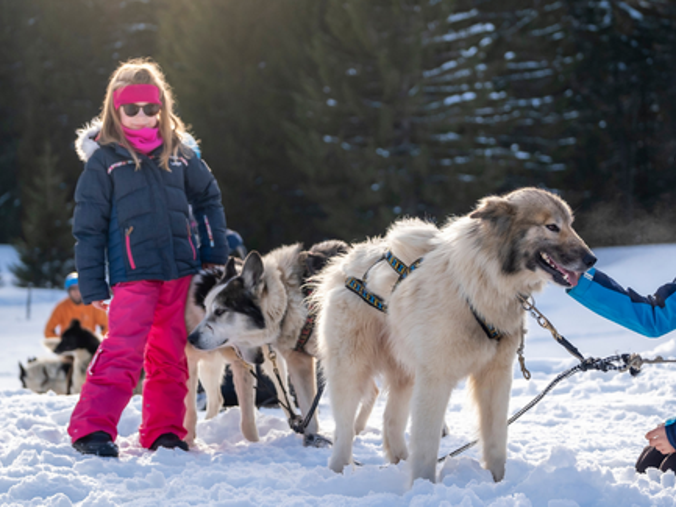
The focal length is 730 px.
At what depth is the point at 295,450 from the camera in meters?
4.17

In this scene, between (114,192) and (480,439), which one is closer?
(480,439)

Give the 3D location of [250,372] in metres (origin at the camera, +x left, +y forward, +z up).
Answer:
(0.54, 4.58, -0.74)

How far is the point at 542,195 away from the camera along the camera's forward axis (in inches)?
119

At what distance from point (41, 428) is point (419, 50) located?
52.9 ft

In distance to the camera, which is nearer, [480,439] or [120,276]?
[480,439]

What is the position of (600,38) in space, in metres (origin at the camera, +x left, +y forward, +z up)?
(-8.34, 22.53, 6.87)

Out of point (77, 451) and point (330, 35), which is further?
point (330, 35)

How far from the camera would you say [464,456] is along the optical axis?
342cm

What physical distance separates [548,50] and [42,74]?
19.4m

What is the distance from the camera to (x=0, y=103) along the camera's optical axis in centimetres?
3109

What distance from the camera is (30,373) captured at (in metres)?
6.92

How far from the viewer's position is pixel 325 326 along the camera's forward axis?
365 cm

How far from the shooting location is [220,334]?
421 cm

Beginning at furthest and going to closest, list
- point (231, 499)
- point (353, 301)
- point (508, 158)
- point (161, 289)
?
1. point (508, 158)
2. point (161, 289)
3. point (353, 301)
4. point (231, 499)

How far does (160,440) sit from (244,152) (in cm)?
1834

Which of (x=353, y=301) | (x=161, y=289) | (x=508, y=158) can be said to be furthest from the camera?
(x=508, y=158)

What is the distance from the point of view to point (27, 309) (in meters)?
17.8

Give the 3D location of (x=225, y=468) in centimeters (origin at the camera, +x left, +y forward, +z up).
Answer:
(54, 361, -105)

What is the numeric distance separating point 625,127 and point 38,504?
22.4 m

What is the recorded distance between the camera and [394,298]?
3283mm

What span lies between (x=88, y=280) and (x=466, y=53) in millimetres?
17120

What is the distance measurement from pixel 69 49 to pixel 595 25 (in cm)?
1982
